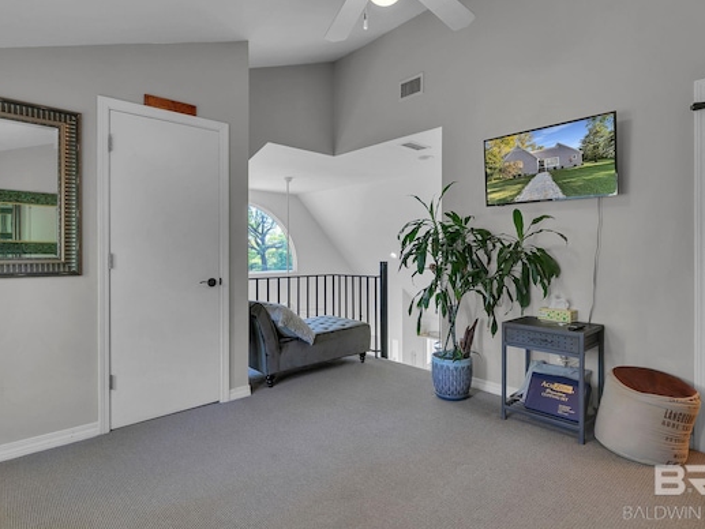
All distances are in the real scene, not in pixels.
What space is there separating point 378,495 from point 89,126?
8.87ft

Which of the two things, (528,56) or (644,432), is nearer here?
(644,432)

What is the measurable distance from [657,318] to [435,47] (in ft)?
8.84

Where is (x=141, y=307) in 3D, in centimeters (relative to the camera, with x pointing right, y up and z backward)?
(-143, -29, -292)

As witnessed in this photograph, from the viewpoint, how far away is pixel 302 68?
179 inches

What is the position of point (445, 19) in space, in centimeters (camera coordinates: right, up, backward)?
(47, 125, -220)

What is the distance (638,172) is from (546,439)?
1.73 m

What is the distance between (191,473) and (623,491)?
2154mm

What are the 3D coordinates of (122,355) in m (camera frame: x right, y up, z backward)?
(-1.51, -0.60, -2.84)

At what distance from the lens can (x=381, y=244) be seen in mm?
7517

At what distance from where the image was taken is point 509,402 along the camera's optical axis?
9.86 ft

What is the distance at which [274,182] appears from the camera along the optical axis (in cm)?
661

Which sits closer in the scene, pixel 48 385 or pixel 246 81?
pixel 48 385

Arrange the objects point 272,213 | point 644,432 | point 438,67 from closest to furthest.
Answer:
point 644,432
point 438,67
point 272,213

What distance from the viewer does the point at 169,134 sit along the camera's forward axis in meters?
3.03

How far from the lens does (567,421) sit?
8.80 ft

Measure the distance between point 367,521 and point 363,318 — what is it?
260 inches

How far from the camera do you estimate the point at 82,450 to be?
8.35ft

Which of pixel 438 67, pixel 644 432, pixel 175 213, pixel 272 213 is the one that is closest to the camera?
pixel 644 432

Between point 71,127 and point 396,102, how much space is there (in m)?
2.65

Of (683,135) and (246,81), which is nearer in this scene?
(683,135)

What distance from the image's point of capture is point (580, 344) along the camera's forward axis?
2577 millimetres

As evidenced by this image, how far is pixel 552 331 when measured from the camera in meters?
2.69
